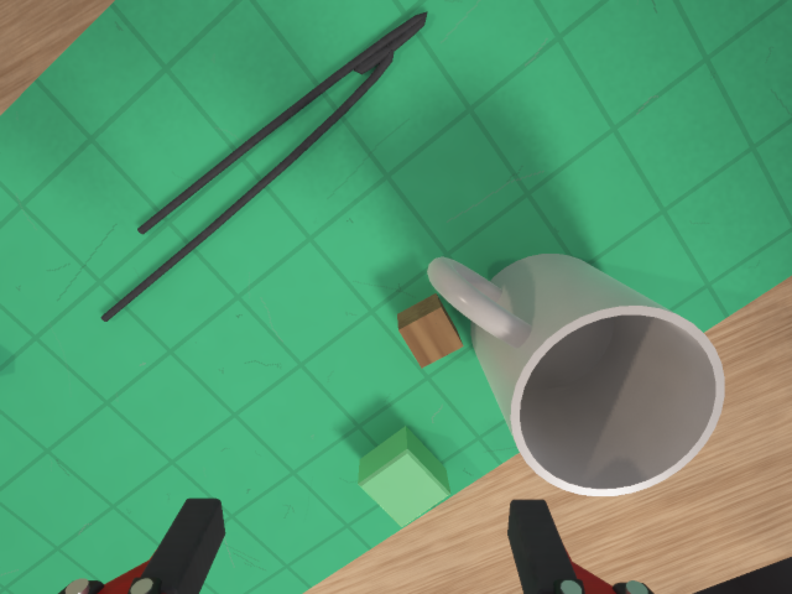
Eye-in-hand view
(1) How far is it from the fingertips to the block located at (404, 477) in centimeters? Tell me briefly.
Solution: The fingertips are 9.1cm from the block located at (404, 477).
(2) find the forward offset of the block located at (428, 331) from the fingertips along the gripper's axis
Use centimeters. Tell me briefly.
Solution: 8.0cm from the fingertips.
(3) Robot self-check: advance 20cm in gripper direction; still short of the mug?
Solution: no
(4) The block located at (428, 331) — how much sideways and how much up or down to line up in centimeters? Tell me briefly.
Solution: The move is 2.3cm right and 2.8cm up.
(5) Should the hand be moved left or right to match up with the spot at (217, 404)? Tell me briefly.
Solution: Left, no doubt.
